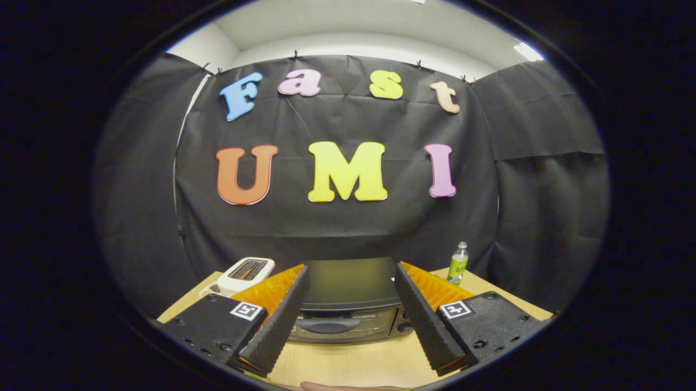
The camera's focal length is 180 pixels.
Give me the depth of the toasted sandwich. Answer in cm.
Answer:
Not in this picture
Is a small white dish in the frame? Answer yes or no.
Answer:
No
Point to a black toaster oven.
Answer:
<348, 290>
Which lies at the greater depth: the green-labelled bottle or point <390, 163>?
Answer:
point <390, 163>
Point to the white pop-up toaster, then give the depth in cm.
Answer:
<242, 274>, 38.3cm
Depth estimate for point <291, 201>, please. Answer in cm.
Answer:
72.9
